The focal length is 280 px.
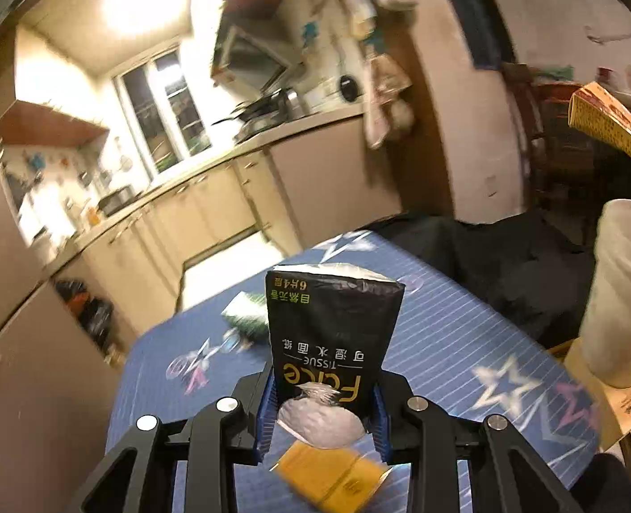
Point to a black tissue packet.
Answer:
(332, 333)

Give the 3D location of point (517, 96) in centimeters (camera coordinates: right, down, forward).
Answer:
(100.3, -84.2, 92.6)

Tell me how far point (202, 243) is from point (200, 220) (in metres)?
0.213

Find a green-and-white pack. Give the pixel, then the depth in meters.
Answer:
(245, 314), 0.371 meters

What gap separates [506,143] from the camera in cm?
103.2

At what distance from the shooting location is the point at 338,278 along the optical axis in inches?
3.26

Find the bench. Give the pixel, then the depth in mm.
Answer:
(447, 314), 300 mm

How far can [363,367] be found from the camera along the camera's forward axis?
81 mm

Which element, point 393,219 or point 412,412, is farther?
point 393,219

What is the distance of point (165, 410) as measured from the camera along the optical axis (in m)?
0.299

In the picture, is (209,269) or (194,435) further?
(209,269)

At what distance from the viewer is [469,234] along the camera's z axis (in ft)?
2.686

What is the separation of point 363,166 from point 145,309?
1.187 m

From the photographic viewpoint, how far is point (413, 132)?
91.9 cm

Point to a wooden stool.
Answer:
[611, 399]

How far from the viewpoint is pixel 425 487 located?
1.56 inches

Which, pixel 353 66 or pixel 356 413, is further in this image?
pixel 353 66

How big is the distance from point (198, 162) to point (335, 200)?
1989 millimetres

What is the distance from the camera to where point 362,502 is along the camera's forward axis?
137mm

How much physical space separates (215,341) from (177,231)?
2148 millimetres

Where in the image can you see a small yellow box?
(332,480)

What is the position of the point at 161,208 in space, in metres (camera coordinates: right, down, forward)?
(-1.341, -0.443, 2.110)
